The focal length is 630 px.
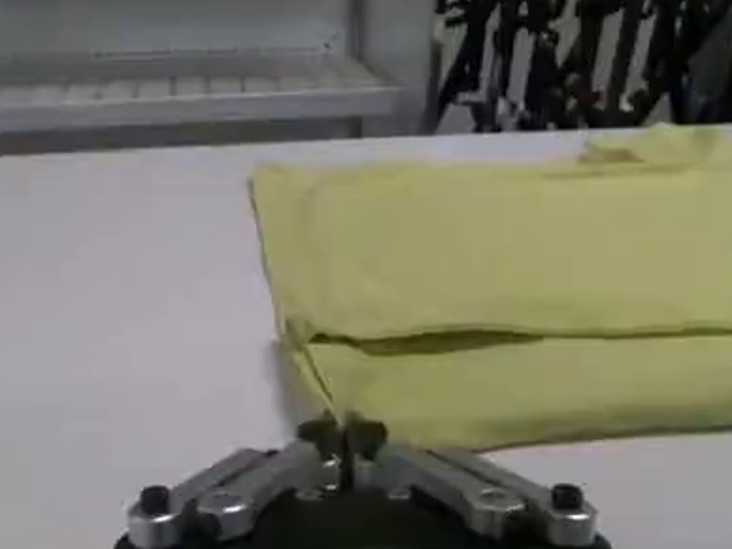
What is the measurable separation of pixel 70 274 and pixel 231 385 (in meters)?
0.137

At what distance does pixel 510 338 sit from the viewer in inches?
11.66

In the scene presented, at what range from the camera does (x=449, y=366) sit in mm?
274

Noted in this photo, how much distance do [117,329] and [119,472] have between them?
94 mm

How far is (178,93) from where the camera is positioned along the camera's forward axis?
97.5 cm

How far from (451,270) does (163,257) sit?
0.165 meters

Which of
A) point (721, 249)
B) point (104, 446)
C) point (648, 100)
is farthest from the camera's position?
point (648, 100)

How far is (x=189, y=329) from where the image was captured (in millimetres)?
289

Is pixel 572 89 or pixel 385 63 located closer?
pixel 385 63

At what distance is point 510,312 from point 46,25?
1.196 metres

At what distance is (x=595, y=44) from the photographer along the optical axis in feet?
3.912

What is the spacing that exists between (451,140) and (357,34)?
77.7 cm

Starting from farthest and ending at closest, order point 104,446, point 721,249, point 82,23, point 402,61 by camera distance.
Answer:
point 82,23, point 402,61, point 721,249, point 104,446

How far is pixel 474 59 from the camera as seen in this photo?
1.219 m

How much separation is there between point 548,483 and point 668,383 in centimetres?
8.6

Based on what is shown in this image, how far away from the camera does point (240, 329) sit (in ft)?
0.958

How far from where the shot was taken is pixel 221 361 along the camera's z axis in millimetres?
269

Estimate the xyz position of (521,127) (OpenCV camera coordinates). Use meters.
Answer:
(0.275, -0.264, 1.151)

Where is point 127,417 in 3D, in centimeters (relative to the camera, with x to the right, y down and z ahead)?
(-9.3, 5.6, 23.3)

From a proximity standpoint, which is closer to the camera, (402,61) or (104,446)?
(104,446)

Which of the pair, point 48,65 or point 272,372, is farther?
point 48,65

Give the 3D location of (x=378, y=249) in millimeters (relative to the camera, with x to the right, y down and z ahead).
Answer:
(6, -14, 370)

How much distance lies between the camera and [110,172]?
471 mm
